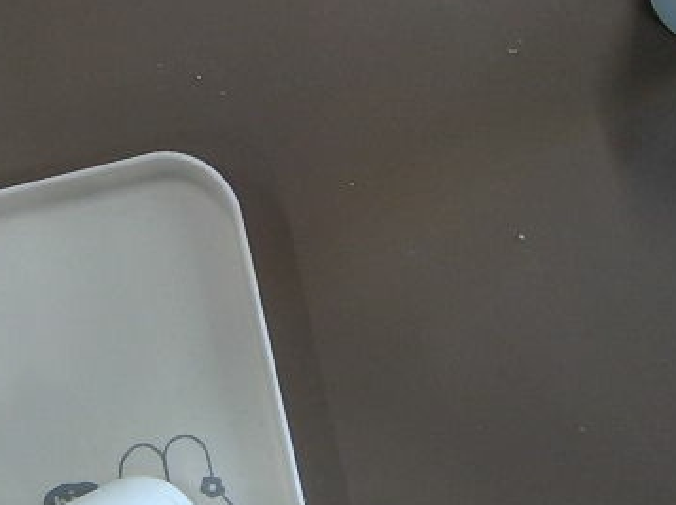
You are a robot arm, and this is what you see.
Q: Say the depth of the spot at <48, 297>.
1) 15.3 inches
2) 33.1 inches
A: 1) 15.3 inches
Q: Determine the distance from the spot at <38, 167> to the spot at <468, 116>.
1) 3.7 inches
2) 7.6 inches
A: 2) 7.6 inches
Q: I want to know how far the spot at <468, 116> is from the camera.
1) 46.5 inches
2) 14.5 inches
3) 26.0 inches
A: 2) 14.5 inches
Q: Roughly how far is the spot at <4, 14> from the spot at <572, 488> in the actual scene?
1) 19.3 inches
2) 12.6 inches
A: 2) 12.6 inches
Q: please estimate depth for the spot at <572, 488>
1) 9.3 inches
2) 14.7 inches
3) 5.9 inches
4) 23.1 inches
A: 2) 14.7 inches
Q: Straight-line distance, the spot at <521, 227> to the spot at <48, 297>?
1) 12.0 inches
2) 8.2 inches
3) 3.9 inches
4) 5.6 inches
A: 2) 8.2 inches
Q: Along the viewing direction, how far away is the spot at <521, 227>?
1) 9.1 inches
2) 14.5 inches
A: 2) 14.5 inches
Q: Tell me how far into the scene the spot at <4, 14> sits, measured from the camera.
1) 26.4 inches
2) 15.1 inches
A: 2) 15.1 inches
